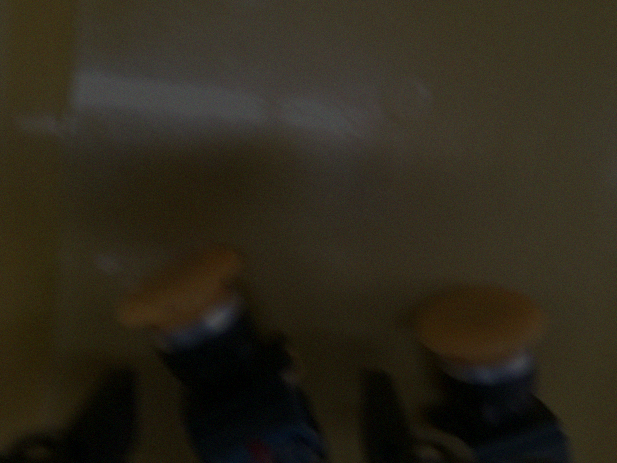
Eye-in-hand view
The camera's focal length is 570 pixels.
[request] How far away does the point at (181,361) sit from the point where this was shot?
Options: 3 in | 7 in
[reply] 7 in
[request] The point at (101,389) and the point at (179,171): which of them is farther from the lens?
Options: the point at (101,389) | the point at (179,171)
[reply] the point at (179,171)
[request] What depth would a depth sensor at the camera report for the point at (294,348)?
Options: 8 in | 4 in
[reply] 8 in
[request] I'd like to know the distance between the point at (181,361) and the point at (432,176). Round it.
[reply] 4 in.
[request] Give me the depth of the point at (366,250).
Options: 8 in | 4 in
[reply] 8 in
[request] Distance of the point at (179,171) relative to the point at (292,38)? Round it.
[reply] 2 in.
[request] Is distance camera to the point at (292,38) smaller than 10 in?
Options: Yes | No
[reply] Yes
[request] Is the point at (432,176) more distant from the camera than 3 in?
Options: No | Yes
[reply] Yes
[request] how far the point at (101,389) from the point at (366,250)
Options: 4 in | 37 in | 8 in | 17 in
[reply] 4 in
